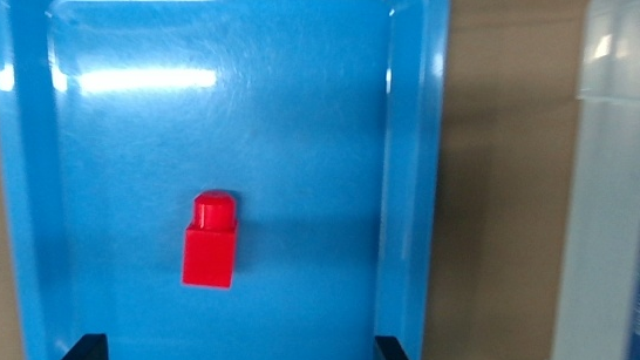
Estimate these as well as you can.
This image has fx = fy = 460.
Judging by the image, how wide do you think the tiny bright red plastic block is? ~0.031 m
What is the true length of the tiny bright red plastic block, not its size in pixels? ~0.059 m
